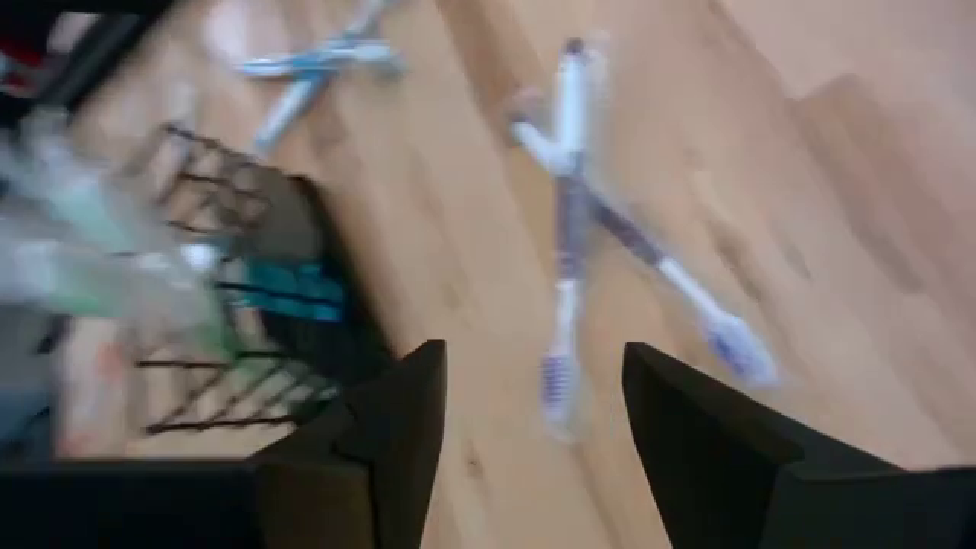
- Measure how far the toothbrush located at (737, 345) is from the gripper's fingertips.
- It measures 4.8 inches.
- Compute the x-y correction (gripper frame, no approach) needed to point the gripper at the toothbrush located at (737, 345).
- Move the gripper 3.4 inches right and 1.5 inches down.
